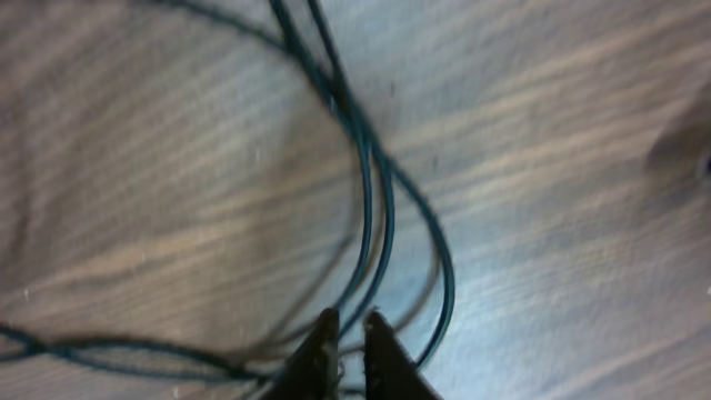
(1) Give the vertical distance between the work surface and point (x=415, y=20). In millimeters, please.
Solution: roughly 0 mm
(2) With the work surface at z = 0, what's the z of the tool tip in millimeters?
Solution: roughly 78 mm
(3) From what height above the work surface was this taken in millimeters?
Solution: roughly 160 mm
